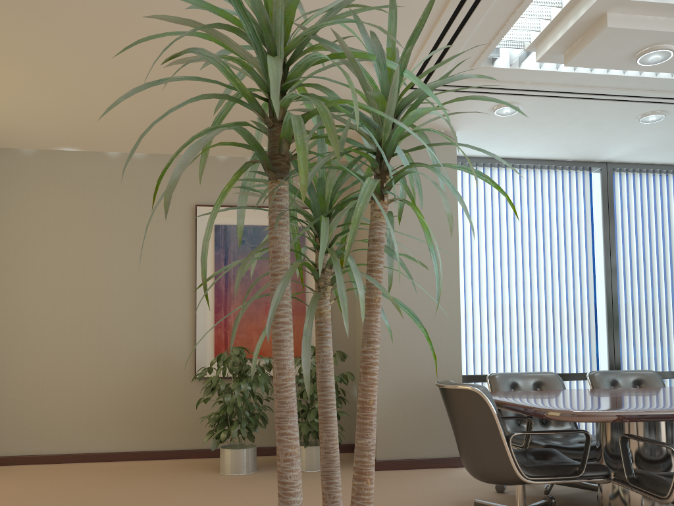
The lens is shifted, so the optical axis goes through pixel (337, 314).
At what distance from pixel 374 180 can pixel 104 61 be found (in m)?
3.60

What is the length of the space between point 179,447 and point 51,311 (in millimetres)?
1804

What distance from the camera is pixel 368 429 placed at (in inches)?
49.5

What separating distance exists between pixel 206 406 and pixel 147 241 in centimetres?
174

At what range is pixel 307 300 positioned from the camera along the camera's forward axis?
19.6 feet

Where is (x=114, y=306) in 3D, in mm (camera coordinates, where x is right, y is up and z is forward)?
(-2181, 80, 5698)

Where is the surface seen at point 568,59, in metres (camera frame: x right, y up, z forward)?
(1.48, 1.63, 3.70)

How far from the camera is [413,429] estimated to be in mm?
5107

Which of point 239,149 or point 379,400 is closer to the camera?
point 379,400

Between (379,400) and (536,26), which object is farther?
(379,400)

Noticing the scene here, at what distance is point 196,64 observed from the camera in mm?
4041

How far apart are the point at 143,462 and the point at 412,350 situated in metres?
2.78

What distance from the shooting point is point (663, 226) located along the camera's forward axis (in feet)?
21.3

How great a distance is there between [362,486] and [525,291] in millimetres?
5302

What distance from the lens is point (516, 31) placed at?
3804 mm

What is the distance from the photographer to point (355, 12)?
1.18 metres

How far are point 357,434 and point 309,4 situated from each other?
2.94m

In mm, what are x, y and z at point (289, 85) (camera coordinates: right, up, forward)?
(-102, 497, 1261)

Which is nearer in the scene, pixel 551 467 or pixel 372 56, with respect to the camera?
pixel 372 56

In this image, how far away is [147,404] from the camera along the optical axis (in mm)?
5682

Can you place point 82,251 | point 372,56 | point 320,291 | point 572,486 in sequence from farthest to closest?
1. point 82,251
2. point 572,486
3. point 320,291
4. point 372,56

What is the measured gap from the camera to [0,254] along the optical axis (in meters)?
5.57

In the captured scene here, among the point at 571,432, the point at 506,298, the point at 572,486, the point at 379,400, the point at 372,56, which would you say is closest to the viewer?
the point at 372,56
